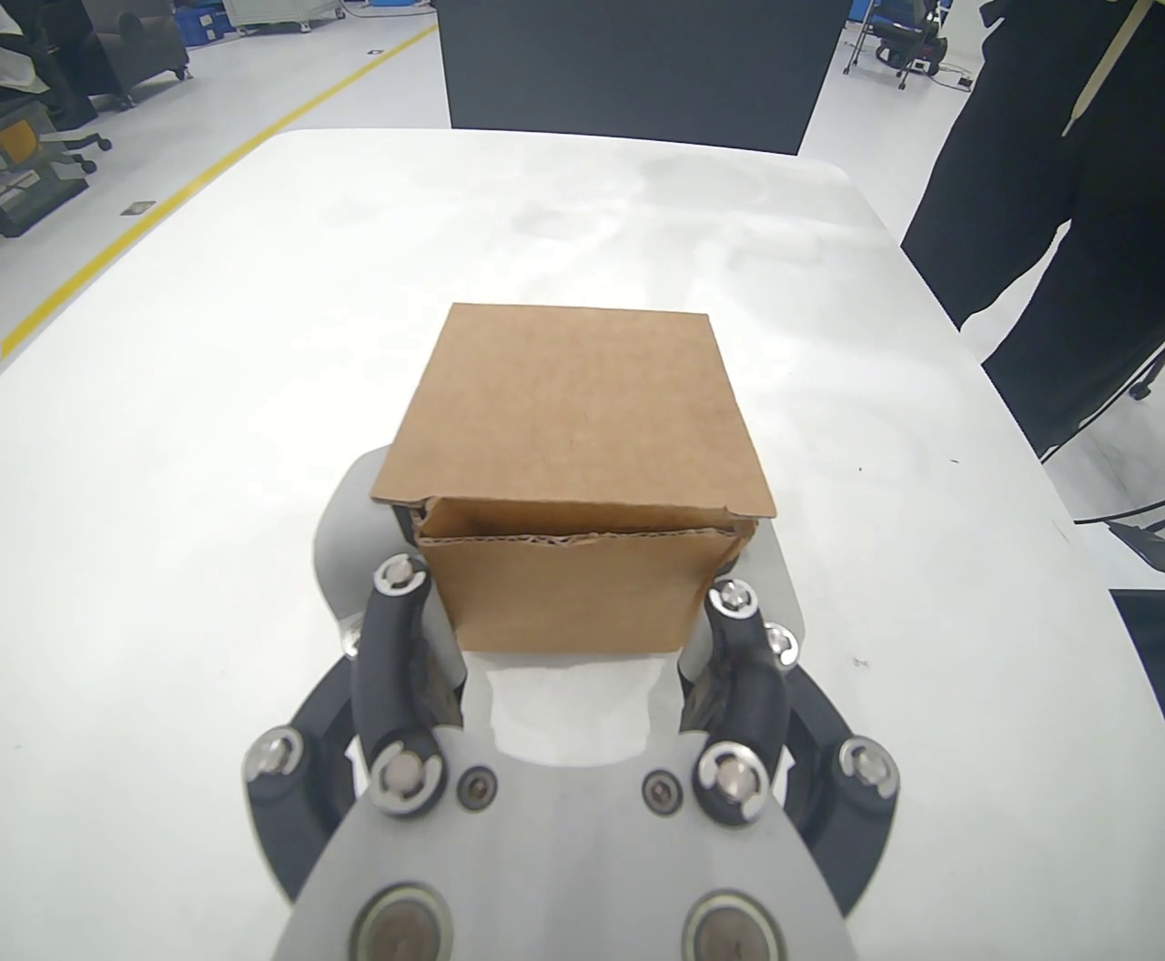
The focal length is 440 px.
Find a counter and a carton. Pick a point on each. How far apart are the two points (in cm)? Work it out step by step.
Counter: pixel (180, 362), depth ≈ 23.8 cm
Carton: pixel (584, 400), depth ≈ 11.5 cm
Offset across the image ≈ 23.2 cm
Depth offset = 23.8 - 11.5 = 12.3 cm
Distance = √(offset across the image² + depth offset²) = √(23.2² + 12.3²) = 26.3 cm
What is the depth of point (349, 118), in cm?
229.1
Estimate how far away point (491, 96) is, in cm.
83.4
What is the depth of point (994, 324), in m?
1.466
